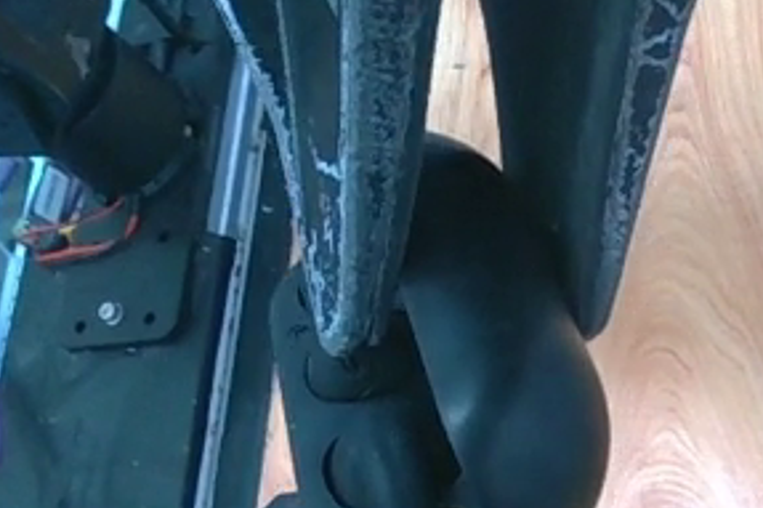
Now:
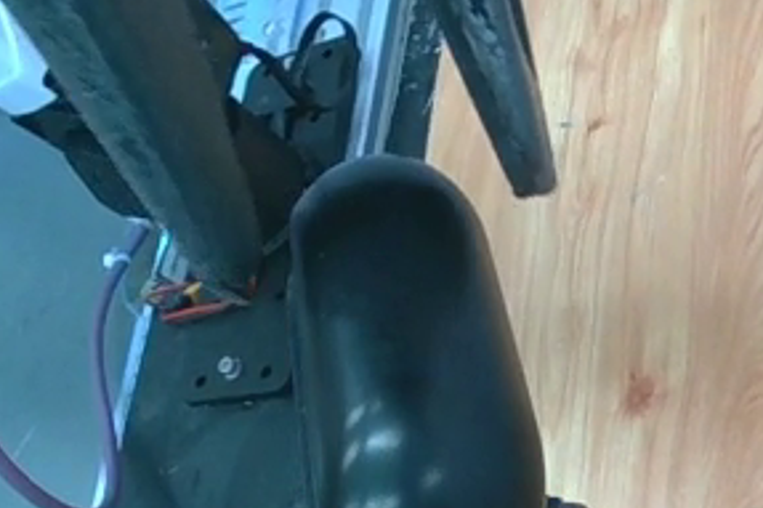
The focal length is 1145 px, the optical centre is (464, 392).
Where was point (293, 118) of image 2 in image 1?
[173, 50]
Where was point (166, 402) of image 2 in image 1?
[43, 348]
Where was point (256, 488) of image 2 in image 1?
[142, 438]
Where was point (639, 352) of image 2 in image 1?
hidden
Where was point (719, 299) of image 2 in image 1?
hidden
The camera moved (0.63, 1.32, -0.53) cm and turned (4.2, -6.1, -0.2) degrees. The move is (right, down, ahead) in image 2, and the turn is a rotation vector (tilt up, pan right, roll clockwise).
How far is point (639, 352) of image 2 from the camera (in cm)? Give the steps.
Same point in image 1: hidden, so can't triangulate
Depth by eye: about 43.7 cm
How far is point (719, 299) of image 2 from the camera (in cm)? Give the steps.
Same point in image 1: hidden, so can't triangulate
Depth by eye: about 42.7 cm
